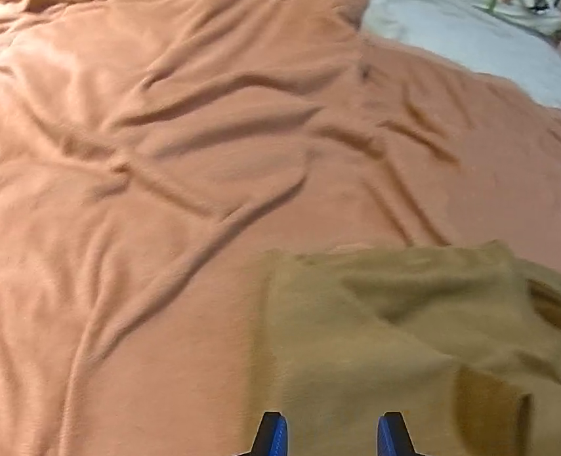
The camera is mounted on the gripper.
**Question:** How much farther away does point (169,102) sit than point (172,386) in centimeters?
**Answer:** 10.6 centimeters.

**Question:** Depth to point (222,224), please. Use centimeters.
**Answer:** 24.3 centimeters.

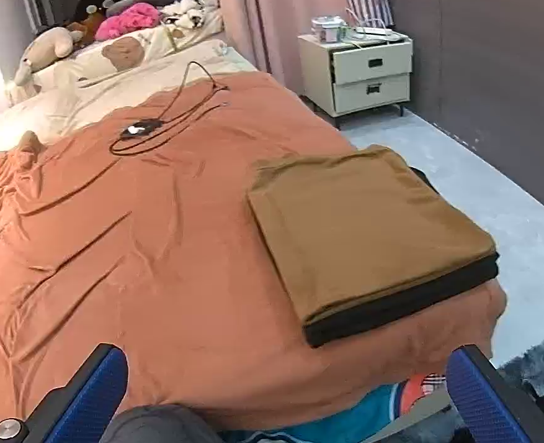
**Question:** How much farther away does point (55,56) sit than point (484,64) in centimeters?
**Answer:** 33.4 centimeters.

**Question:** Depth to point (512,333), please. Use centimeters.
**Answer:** 88.2 centimeters.

